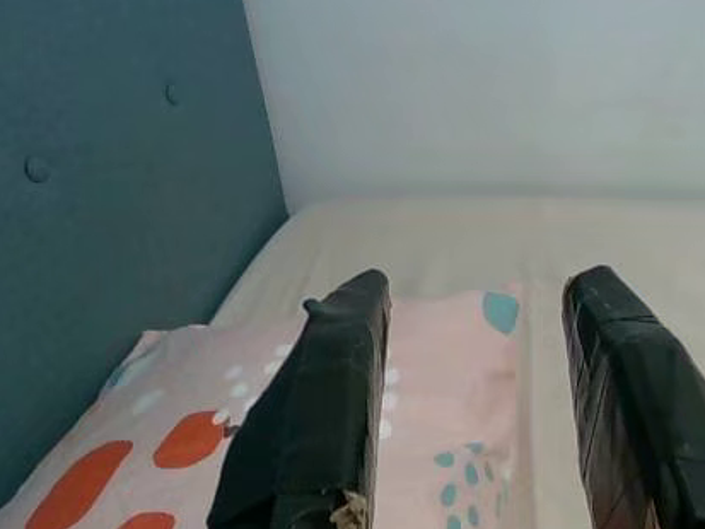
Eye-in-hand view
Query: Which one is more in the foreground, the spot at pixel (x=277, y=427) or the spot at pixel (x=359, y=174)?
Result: The spot at pixel (x=277, y=427).
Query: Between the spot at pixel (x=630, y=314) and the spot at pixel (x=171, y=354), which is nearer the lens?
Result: The spot at pixel (x=630, y=314).
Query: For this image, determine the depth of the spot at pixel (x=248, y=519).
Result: 2.6 in.
